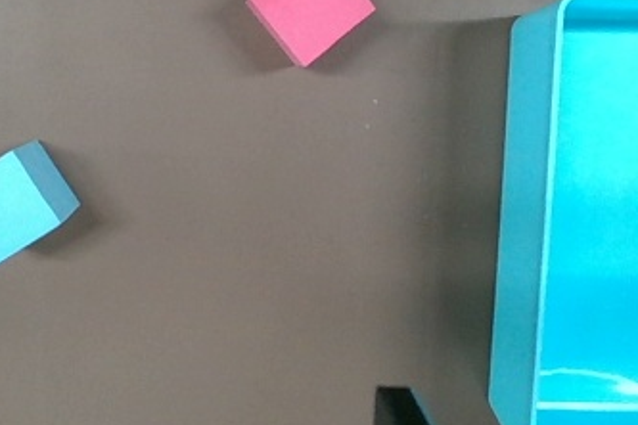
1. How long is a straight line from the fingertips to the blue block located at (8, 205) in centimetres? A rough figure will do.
Approximately 36 centimeters.
